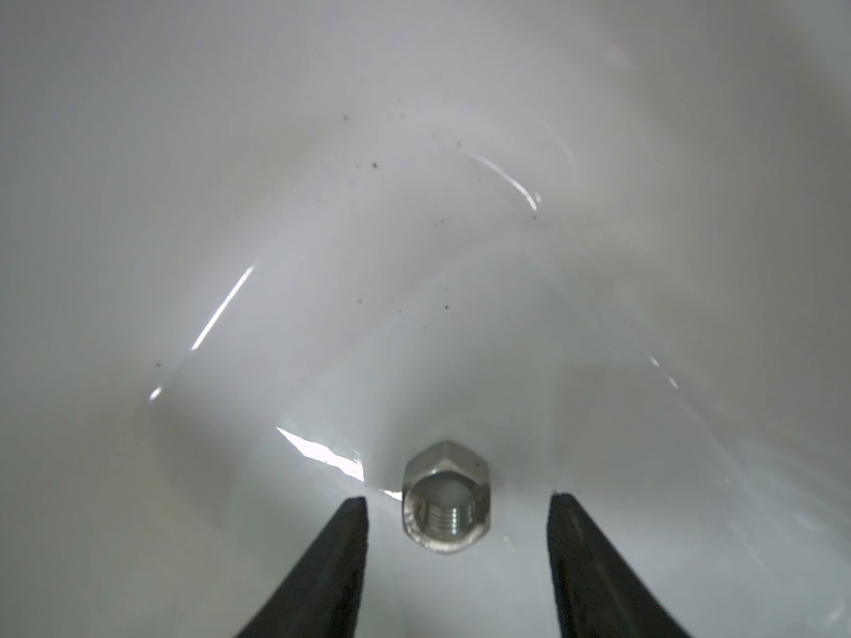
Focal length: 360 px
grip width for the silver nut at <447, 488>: 24 millimeters
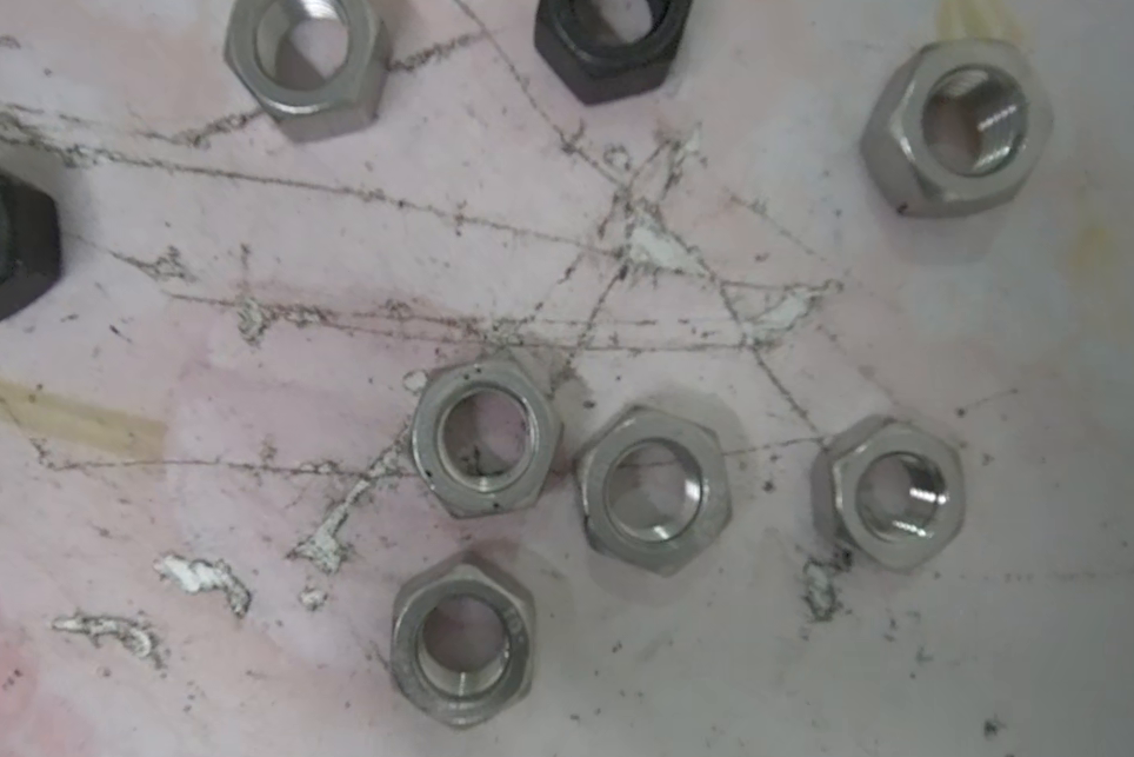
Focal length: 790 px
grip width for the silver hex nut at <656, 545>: 28 millimeters
